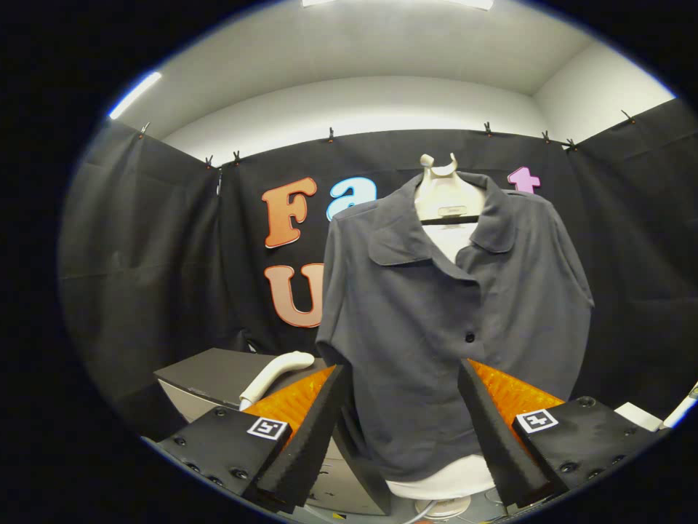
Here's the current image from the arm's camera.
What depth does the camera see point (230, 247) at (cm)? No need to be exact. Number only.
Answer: 122
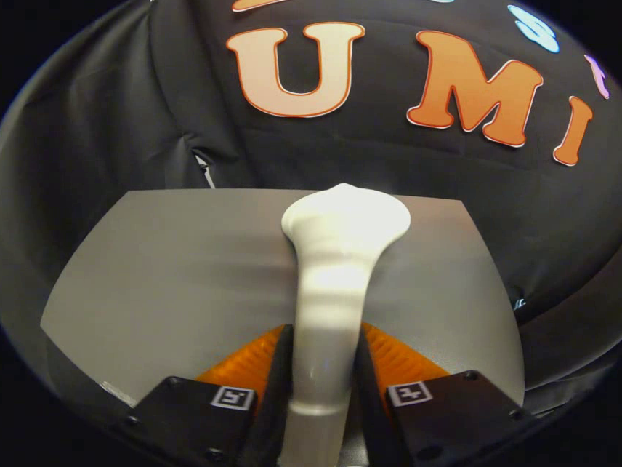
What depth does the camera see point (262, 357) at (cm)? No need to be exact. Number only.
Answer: 10
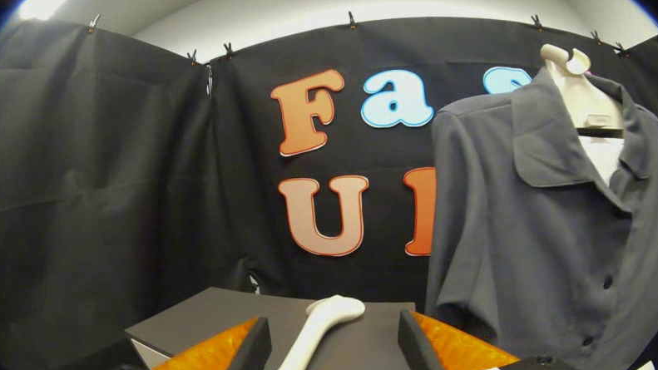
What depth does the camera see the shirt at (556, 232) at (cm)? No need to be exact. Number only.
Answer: 21
